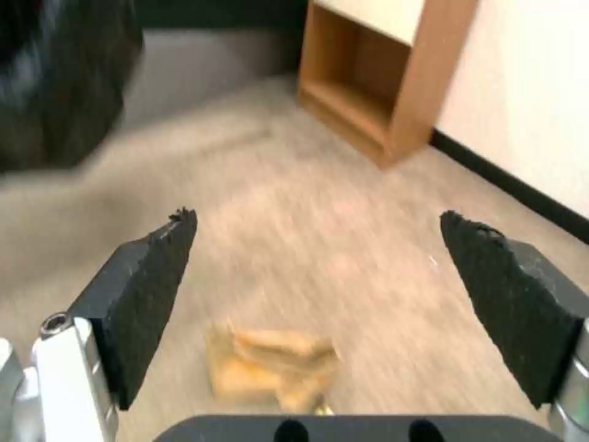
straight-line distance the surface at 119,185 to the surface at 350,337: 54.9cm
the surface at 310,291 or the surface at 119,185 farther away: the surface at 119,185
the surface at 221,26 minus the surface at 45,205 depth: 30.9cm
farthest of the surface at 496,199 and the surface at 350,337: the surface at 496,199
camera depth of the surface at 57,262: 50.6cm
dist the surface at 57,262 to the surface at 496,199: 112.5cm
